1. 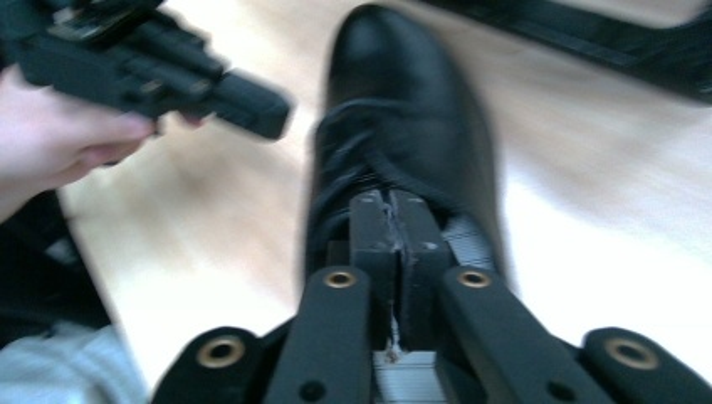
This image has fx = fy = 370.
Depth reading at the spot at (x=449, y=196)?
Roughly 12.3 centimeters.
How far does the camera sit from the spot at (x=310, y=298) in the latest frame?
Around 6.6 centimeters.
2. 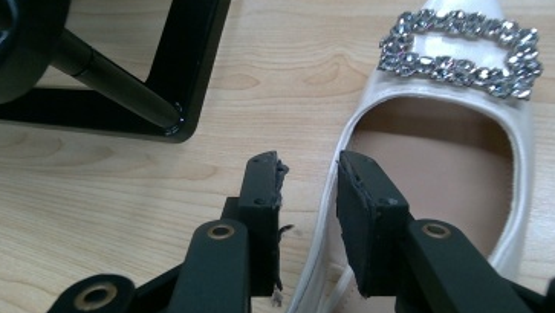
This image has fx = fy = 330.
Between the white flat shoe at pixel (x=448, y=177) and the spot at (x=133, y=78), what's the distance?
~16.0 centimeters
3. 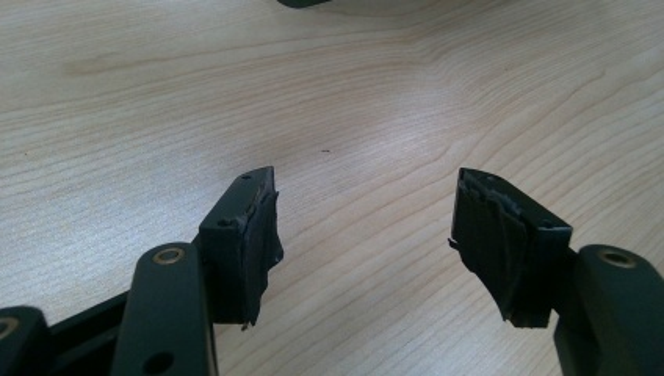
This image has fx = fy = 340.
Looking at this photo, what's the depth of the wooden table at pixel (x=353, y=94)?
That's 17.2 centimeters.
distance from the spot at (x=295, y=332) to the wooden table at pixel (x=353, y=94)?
My estimate is 11.4 centimeters.
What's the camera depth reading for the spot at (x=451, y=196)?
17.2 centimeters, roughly.
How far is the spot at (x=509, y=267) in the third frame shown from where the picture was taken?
Looks like 7.8 centimeters.
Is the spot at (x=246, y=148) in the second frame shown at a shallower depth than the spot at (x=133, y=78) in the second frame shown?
no
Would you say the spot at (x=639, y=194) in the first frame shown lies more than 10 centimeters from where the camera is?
yes
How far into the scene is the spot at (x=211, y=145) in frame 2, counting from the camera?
Approximately 20.1 centimeters.
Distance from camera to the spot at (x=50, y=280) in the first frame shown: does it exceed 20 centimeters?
yes
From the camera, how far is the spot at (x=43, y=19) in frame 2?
Around 12.0 centimeters.
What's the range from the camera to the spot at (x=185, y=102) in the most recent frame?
Somewhere near 14.5 centimeters.
